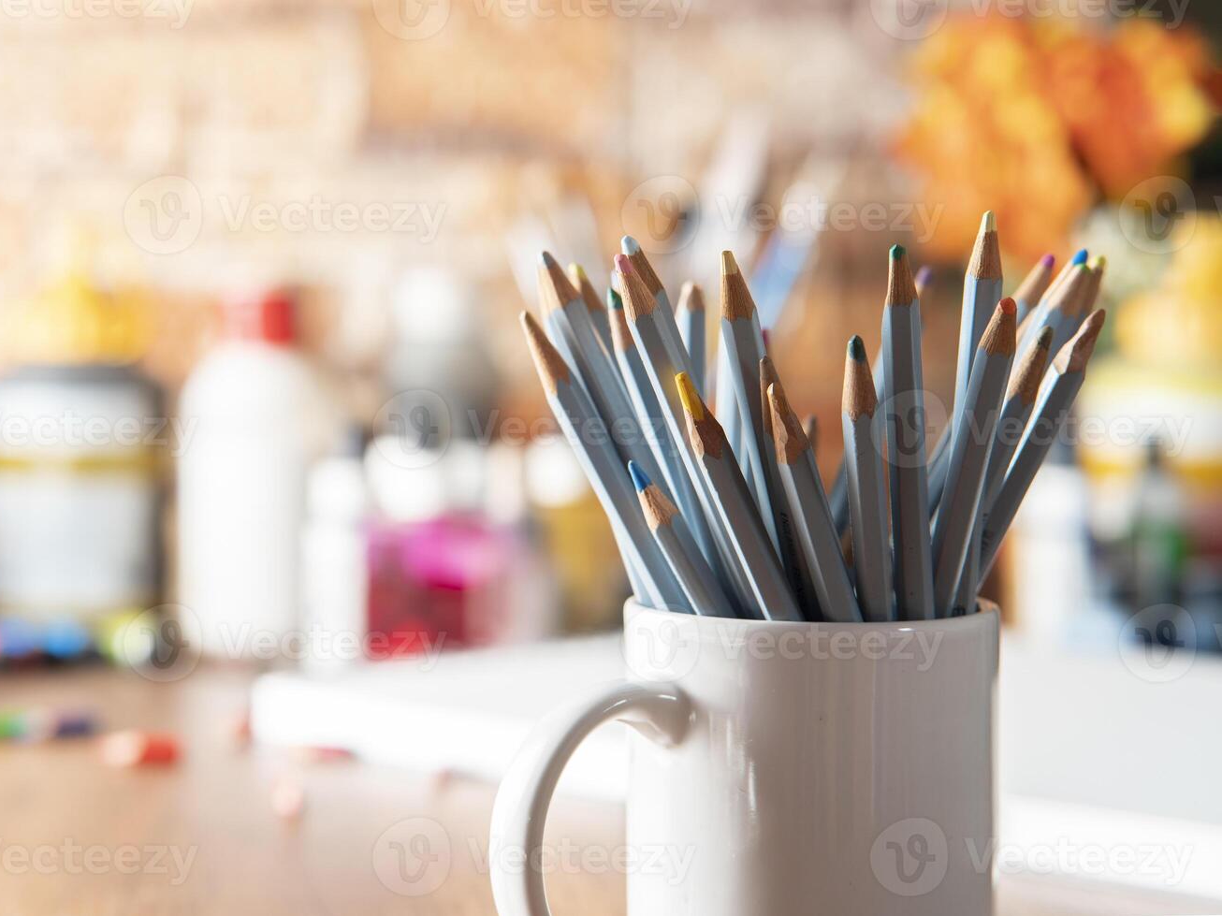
Looking at the picture, what's the actual width of the gray pencil at (906, 444)? (in inches) About 0.3 inches
How long is the white ceramic mug in actual size? (in inches) About 4.2 inches
